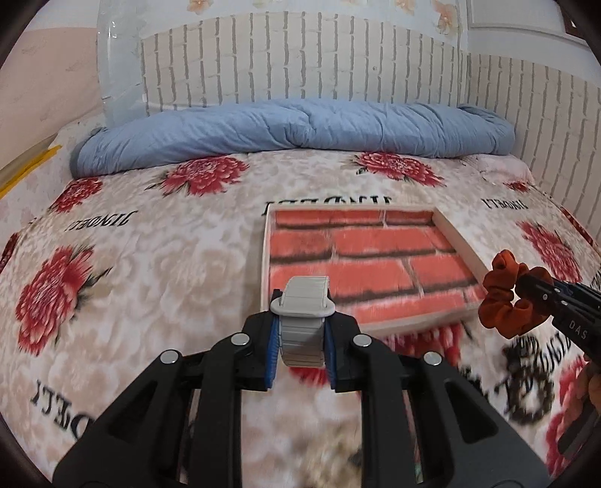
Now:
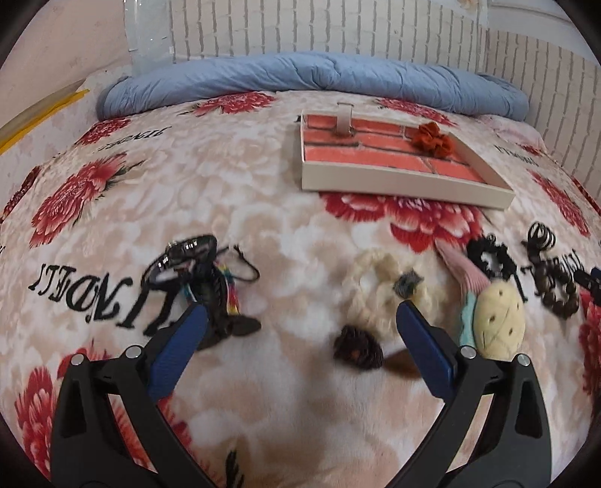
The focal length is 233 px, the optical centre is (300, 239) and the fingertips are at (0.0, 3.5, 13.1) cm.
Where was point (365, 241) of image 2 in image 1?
[328, 407]
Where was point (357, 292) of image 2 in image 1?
[316, 466]
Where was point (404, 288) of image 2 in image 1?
[357, 461]
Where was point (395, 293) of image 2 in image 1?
[349, 464]
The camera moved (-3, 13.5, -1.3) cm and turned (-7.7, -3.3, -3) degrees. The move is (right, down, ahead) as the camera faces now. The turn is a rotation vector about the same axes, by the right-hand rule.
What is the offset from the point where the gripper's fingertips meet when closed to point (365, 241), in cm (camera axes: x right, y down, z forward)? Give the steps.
Same point in image 1: (328, 407)
Lens distortion: too large to triangulate
Estimated depth ≈ 20.8 cm
Right of the camera ≈ 6.0 cm
Down from the camera ≈ 0.2 cm
From the fingertips = (right, down, depth) − fingertips = (6.0, 0.2, 20.8) − (0.0, 3.5, 13.1) = (6.0, -3.3, 7.7) cm
Would closing now pinch that exact spot? no
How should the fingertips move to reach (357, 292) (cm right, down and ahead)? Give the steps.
Same point in image 1: (316, 466)
Lens distortion: too large to triangulate
Estimated depth ≈ 15.0 cm
Right of the camera ≈ 3.8 cm
Down from the camera ≈ 3.6 cm
From the fingertips = (right, down, depth) − fingertips = (3.8, 3.6, 15.0) − (0.0, 3.5, 13.1) = (3.8, 0.1, 1.9) cm
Would closing now pinch that exact spot? no
